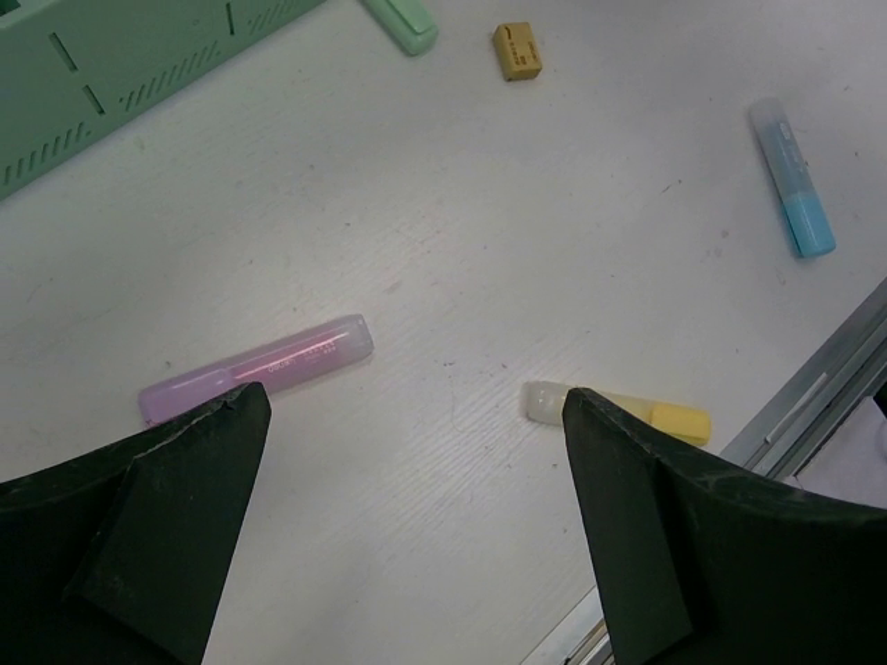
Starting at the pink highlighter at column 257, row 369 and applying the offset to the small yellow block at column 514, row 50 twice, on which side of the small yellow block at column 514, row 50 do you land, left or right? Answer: Right
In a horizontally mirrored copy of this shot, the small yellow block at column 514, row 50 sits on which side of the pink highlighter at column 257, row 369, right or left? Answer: Left
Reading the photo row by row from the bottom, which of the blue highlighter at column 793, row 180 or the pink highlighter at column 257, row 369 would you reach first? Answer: The pink highlighter
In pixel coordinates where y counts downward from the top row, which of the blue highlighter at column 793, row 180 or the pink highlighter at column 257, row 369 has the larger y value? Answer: The pink highlighter
